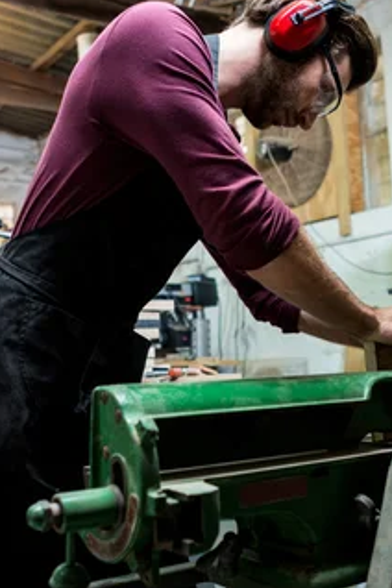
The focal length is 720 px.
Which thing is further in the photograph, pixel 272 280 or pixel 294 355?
pixel 294 355

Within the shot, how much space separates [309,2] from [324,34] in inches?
2.6

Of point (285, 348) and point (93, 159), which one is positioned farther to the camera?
point (285, 348)

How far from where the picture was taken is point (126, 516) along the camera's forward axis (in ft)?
2.24

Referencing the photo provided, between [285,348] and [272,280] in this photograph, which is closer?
[272,280]

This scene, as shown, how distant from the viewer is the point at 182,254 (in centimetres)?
112

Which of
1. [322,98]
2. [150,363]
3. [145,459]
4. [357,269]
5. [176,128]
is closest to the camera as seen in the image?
[145,459]

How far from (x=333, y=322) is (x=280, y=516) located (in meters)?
0.30

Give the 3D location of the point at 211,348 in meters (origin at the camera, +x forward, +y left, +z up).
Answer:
(5.52, -0.12, -0.41)

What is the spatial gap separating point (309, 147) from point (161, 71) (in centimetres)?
389

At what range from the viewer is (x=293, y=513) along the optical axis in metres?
0.82

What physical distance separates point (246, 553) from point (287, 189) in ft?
13.6

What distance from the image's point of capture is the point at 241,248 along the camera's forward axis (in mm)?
912

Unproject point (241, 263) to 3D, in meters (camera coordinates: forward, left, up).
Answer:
(0.93, -0.06, 0.04)

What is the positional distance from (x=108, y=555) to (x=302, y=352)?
163 inches

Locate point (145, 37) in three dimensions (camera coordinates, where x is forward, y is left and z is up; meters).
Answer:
(0.94, 0.07, 0.34)

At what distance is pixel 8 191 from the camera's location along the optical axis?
7.83 metres

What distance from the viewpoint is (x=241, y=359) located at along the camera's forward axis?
17.4 feet

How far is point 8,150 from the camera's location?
787 centimetres

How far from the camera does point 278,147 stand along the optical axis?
475 cm

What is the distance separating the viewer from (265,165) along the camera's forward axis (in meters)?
4.91

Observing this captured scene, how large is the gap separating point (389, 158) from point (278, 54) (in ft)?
11.0

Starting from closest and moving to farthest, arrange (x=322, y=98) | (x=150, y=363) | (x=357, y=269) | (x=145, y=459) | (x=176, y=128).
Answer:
(x=145, y=459) → (x=176, y=128) → (x=322, y=98) → (x=150, y=363) → (x=357, y=269)
